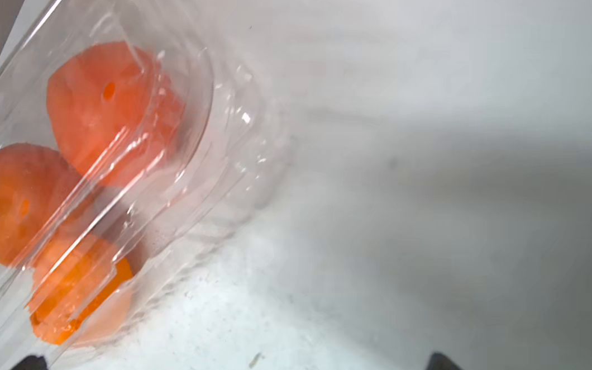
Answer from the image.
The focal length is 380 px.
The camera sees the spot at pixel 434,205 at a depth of 16.7 cm.
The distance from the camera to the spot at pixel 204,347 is 19.1 cm.
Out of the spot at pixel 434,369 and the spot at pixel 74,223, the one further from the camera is the spot at pixel 74,223.
